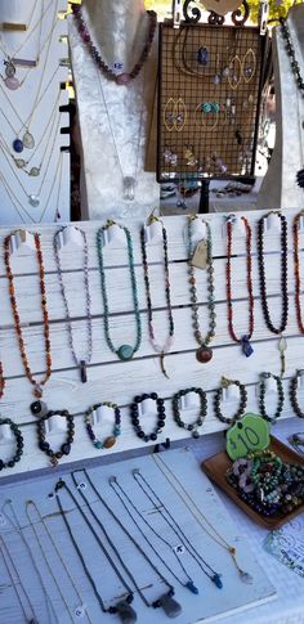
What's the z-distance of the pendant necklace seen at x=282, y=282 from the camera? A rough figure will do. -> 1.6 metres.
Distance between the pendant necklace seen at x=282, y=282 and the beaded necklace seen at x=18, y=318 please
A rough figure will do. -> 0.4 metres.
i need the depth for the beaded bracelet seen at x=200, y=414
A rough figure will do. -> 1.5 metres.
